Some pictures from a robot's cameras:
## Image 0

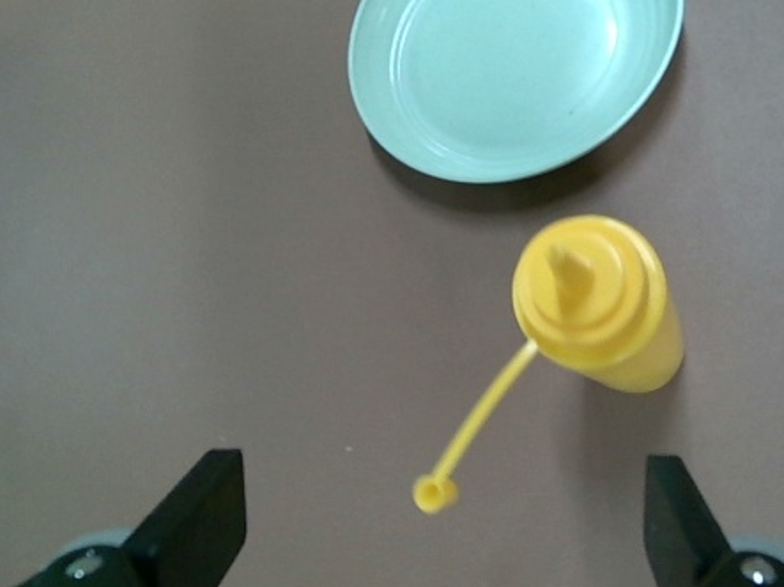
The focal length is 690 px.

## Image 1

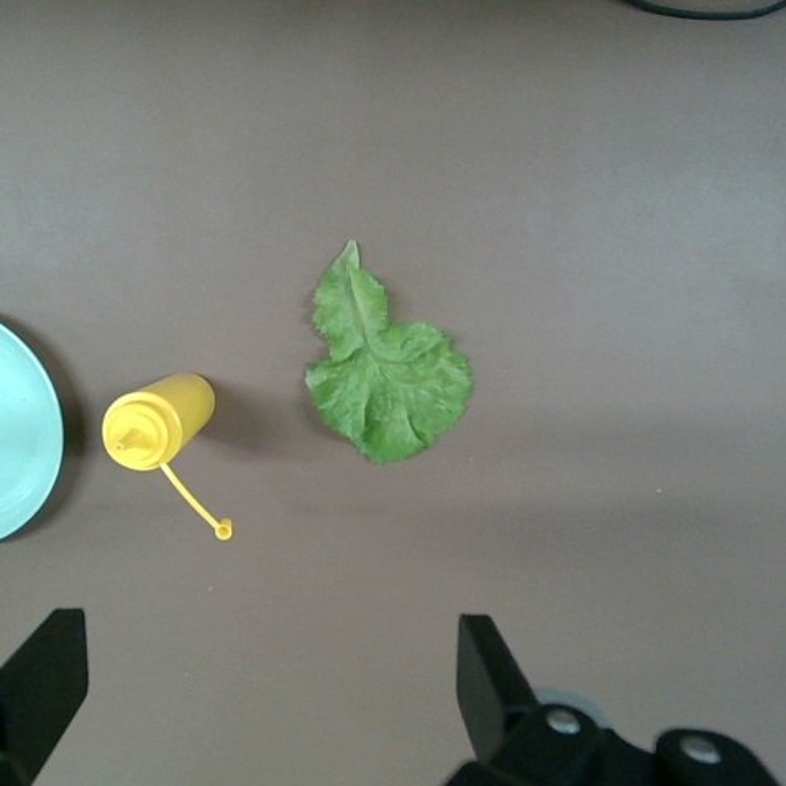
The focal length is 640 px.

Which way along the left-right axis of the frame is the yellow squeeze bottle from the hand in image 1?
Left.
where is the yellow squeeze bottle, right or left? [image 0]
Right.
